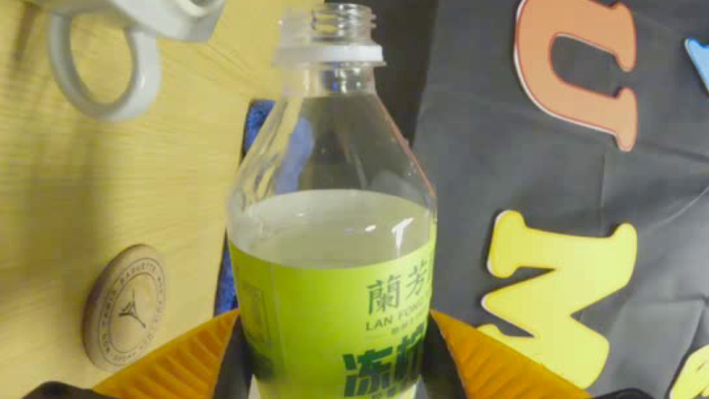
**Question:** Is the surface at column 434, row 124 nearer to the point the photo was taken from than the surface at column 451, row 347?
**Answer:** no

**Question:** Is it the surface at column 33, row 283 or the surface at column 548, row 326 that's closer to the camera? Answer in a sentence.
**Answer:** It looks like the surface at column 33, row 283 is nearer.

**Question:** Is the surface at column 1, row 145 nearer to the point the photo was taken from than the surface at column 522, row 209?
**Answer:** yes

